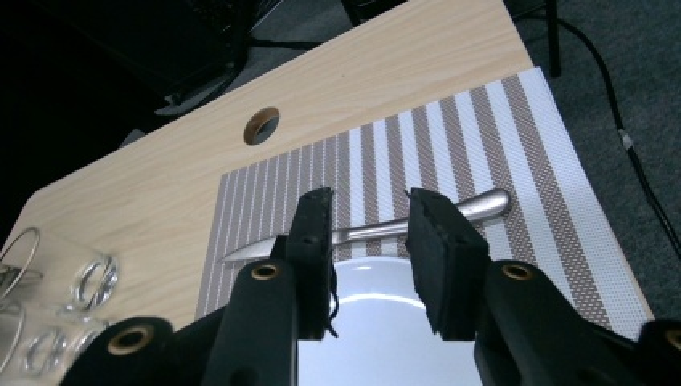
1. What's the camera depth reading for the knife at pixel (378, 230), in inches?
About 9.6 inches.
2. What distance separates the spot at pixel (664, 166) from the camera, in inches?
About 28.6 inches.
3. distance from camera to the spot at pixel (236, 193), in inches?
About 13.5 inches.
4. How much larger is the depth of the spot at pixel (164, 145) than that of the spot at pixel (431, 179), in inches?
About 8.7 inches.
5. Find the real distance, not the image one, between the knife at pixel (378, 230) and the spot at pixel (481, 327). [inches]
About 6.7 inches.
6. Which one is closer up, the spot at pixel (481, 327) or the spot at pixel (660, 74)?
The spot at pixel (481, 327).
7. Check whether the distance from the camera to the spot at pixel (217, 261) exceeds 20 inches.
Nope.
